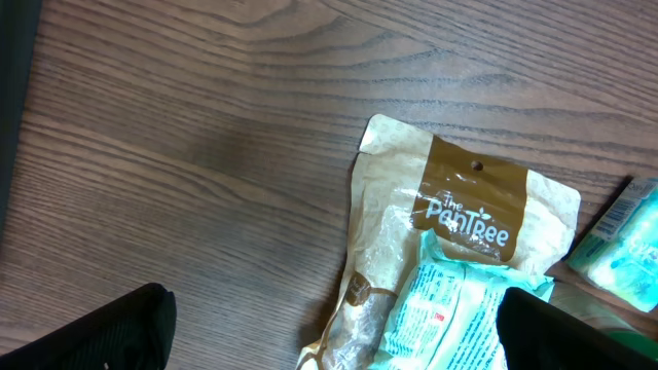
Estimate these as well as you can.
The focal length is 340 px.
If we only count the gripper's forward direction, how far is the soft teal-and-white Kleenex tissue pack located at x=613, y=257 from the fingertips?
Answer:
10.0 cm
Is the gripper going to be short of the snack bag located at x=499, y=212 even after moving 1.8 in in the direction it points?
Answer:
yep
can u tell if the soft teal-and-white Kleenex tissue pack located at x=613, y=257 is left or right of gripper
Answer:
right
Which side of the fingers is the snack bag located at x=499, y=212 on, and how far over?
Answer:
10.7 cm right
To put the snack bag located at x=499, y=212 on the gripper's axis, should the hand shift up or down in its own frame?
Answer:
down
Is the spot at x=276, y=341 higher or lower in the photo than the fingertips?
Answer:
lower
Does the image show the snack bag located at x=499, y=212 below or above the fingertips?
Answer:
above
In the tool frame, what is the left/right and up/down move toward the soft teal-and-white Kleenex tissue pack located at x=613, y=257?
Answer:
18.2 cm right; 6.2 cm down
